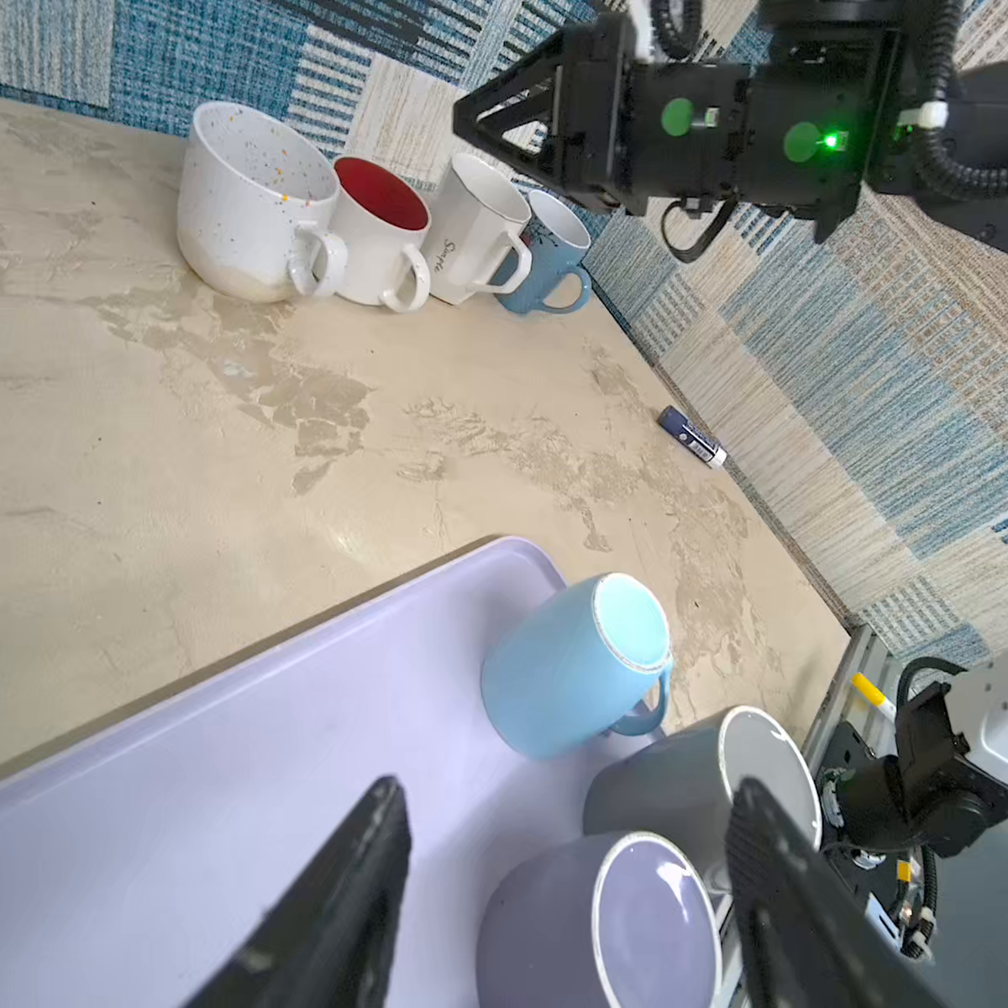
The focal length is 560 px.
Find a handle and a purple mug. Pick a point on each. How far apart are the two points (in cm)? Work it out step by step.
Handle: pixel (301, 264), depth ≈ 39.6 cm
Purple mug: pixel (598, 932), depth ≈ 23.4 cm
Gap in the image plane ≈ 37.6 cm
Depth gap = 39.6 - 23.4 = 16.2 cm
Distance = √(gap in the image plane² + depth gap²) = √(37.6² + 16.2²) = 40.9 cm
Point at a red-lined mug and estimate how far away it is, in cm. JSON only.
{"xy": [380, 278], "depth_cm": 47.4}
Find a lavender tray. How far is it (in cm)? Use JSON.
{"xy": [82, 887], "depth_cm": 21.3}
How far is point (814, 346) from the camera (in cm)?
71.5
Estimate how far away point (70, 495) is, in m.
0.285
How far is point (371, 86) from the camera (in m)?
0.585
